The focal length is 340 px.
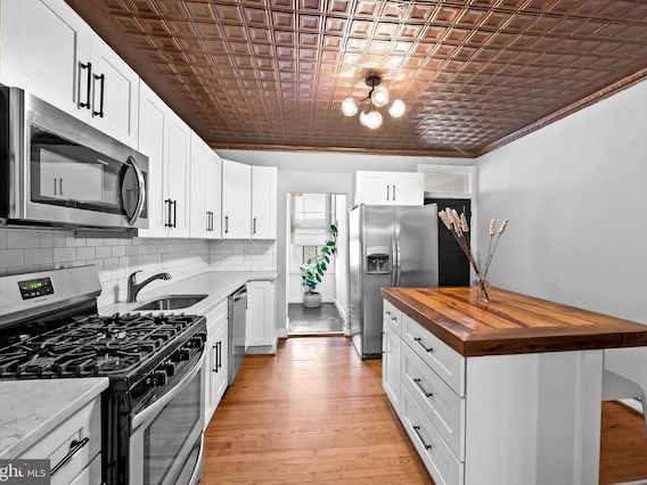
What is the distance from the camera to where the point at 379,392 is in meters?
3.00

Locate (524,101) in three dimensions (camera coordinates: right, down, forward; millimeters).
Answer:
(1907, -1331, 3141)

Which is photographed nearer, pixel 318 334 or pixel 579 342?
pixel 579 342

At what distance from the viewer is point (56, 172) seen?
1.25 meters

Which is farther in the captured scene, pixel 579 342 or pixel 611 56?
pixel 611 56

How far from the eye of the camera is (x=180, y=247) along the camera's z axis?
360 centimetres

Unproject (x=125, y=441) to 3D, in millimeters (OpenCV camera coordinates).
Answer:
(-621, 628, 1094)

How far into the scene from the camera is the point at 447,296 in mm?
2413

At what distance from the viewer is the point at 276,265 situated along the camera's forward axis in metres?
4.58

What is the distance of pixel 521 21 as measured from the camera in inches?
77.4

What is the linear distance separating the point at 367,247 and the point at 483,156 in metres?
2.39

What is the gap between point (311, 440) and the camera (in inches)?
90.7

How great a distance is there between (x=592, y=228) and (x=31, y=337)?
3.96m

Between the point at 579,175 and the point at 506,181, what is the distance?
1134 millimetres

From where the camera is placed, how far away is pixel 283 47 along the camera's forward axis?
90.8 inches

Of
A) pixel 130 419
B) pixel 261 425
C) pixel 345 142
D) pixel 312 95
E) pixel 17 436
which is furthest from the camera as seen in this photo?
pixel 345 142

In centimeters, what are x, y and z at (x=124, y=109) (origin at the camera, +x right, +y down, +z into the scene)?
(-106, -71, 186)

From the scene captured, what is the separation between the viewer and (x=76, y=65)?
1473 millimetres

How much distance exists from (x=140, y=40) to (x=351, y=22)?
4.52 feet

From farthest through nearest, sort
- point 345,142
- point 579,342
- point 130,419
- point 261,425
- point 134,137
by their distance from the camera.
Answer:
point 345,142
point 261,425
point 134,137
point 579,342
point 130,419

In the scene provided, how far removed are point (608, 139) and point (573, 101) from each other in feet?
1.72

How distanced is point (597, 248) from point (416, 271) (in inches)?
67.4

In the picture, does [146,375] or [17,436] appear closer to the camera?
[17,436]
